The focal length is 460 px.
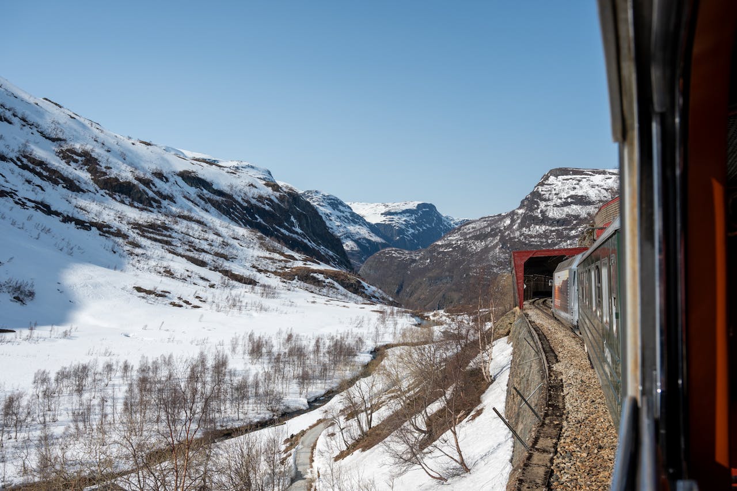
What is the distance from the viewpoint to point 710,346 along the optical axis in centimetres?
183

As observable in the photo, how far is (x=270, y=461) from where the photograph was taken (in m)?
28.3

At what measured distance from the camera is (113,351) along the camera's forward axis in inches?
2345

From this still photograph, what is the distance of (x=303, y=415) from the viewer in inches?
1815

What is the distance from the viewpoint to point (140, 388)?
4362cm

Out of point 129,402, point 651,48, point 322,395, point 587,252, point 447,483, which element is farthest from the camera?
point 322,395

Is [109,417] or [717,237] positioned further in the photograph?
[109,417]

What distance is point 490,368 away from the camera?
31.8m

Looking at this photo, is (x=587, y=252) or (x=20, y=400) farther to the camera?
(x=20, y=400)

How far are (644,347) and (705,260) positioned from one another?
43 centimetres

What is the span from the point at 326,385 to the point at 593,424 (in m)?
50.1

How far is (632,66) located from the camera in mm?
1687

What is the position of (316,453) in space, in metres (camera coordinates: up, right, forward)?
(-15.91, -3.98, 35.03)

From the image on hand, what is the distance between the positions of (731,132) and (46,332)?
3283 inches

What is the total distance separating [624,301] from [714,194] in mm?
545

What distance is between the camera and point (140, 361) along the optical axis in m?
55.7

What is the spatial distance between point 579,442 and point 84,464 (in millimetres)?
17863

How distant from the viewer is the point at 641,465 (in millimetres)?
1668

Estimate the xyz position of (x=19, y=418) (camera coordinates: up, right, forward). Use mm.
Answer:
(-14392, -29000, 38125)

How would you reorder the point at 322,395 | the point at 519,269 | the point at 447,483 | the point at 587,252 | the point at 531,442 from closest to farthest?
1. the point at 531,442
2. the point at 587,252
3. the point at 447,483
4. the point at 519,269
5. the point at 322,395

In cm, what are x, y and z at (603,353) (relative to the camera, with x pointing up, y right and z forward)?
(-216, 470, 918)

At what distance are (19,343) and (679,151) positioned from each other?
7572 centimetres
